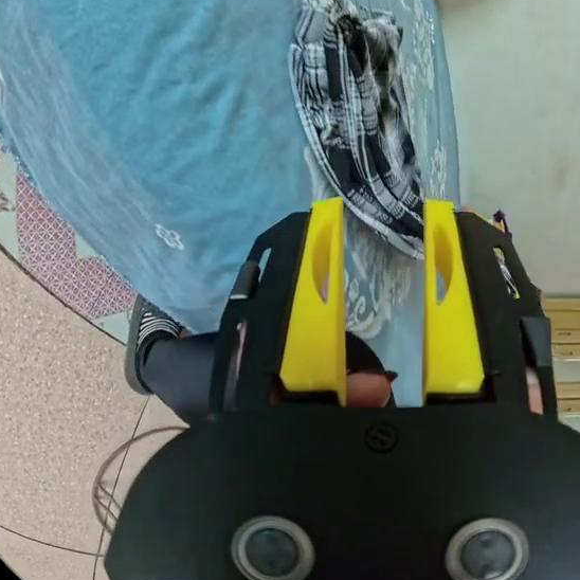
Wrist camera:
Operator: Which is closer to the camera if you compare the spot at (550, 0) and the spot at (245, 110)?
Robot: Looks like the spot at (245, 110).
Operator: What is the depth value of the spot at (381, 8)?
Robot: Looks like 0.292 m.
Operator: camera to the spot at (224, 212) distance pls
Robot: It's 0.187 m away.
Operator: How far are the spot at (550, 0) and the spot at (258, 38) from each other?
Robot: The distance is about 1.122 m.
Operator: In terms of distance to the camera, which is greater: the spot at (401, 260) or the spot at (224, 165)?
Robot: Looks like the spot at (401, 260).
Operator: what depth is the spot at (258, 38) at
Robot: 0.149 m, roughly.
